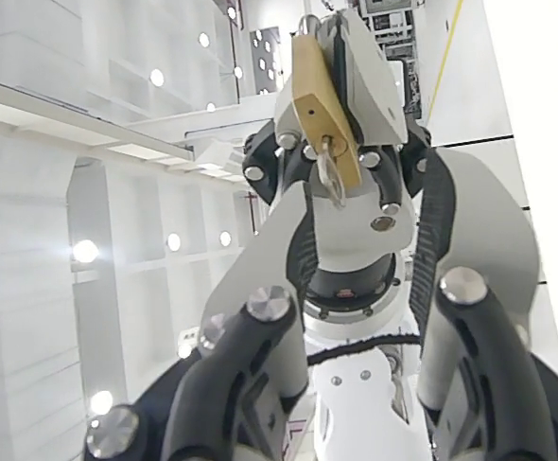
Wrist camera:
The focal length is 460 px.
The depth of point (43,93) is 10.8 feet.
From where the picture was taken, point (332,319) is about 0.9 feet away.
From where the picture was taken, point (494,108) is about 9.8 feet away.
